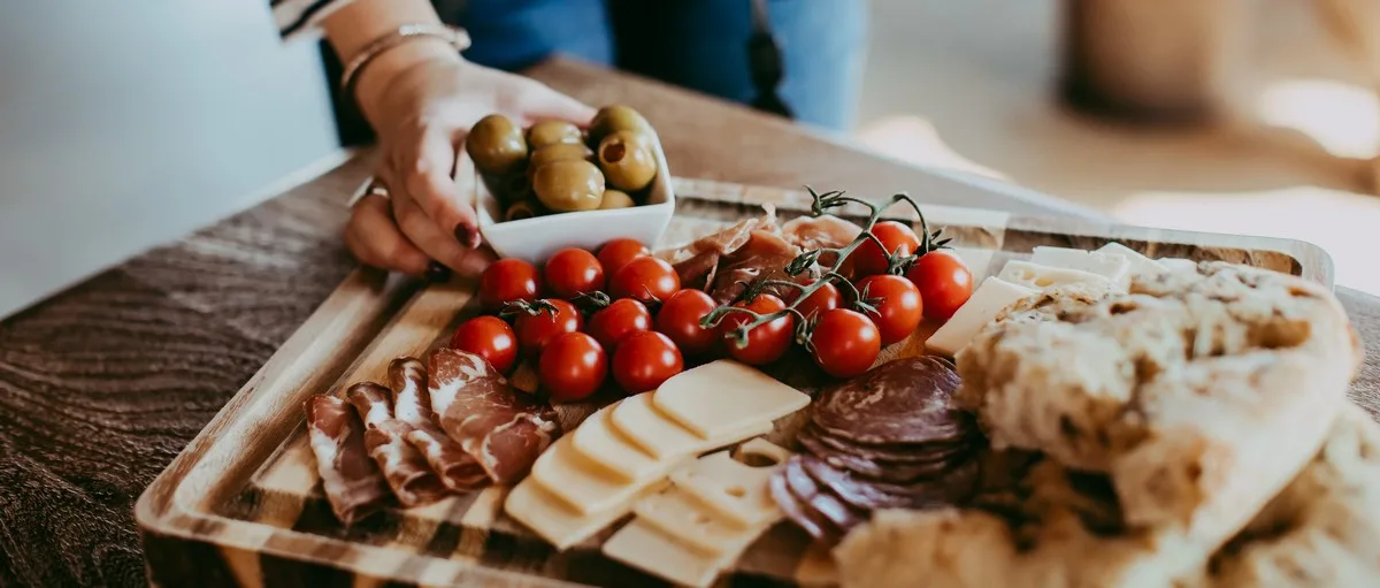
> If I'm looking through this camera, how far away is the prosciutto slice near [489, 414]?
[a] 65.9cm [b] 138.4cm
a
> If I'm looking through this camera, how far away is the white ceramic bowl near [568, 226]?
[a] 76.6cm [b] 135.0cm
a
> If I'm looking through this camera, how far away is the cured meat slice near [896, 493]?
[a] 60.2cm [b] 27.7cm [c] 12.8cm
a
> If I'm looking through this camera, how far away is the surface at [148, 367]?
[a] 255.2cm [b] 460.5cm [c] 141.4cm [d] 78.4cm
d
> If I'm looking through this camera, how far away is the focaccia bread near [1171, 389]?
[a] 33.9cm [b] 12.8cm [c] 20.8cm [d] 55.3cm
d
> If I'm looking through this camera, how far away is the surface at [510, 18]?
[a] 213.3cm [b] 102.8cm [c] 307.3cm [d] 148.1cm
b
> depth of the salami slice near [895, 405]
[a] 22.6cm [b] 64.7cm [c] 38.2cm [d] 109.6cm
b
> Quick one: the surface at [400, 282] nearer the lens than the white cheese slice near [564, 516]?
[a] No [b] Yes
a
